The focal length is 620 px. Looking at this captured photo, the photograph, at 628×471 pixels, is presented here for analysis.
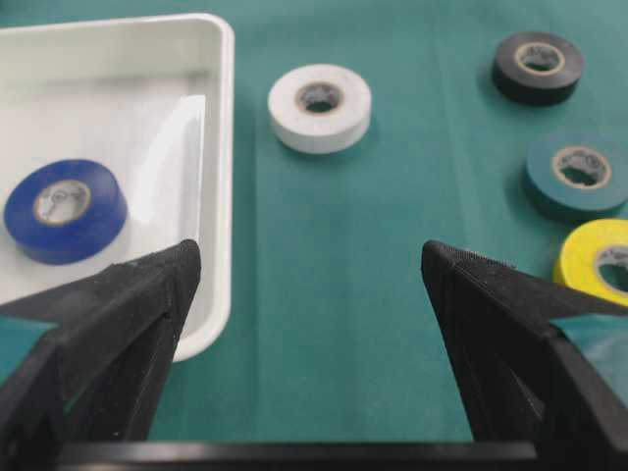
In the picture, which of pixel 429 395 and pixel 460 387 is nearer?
pixel 460 387

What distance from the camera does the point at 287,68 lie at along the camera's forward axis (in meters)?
0.52

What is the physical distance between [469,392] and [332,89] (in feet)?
1.22

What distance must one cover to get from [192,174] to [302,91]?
0.10 m

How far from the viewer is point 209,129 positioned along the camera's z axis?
0.47 m

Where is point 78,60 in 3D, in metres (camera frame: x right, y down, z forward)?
(-0.183, -0.138, 0.504)

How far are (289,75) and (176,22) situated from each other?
100 mm

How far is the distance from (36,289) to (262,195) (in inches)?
6.30

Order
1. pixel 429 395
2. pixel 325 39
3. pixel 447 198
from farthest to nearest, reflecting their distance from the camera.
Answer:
pixel 325 39 → pixel 447 198 → pixel 429 395

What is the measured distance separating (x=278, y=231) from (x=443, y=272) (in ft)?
0.92

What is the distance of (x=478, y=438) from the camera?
0.417ft

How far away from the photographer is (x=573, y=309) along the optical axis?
10.5 cm

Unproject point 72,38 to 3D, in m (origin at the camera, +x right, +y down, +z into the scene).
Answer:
(-0.184, -0.152, 0.493)

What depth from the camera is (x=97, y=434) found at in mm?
124

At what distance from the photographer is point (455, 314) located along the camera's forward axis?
140 millimetres

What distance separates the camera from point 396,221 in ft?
1.38

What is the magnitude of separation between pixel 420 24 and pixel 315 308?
0.29 m

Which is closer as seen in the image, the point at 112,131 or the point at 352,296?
the point at 352,296

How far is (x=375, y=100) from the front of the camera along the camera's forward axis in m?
0.49

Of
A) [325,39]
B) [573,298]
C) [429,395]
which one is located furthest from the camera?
[325,39]

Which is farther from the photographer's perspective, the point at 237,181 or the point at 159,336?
the point at 237,181

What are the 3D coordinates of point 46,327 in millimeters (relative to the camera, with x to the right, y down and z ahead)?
(-42, 16, 100)

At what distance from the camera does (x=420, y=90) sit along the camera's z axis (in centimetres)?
49.2
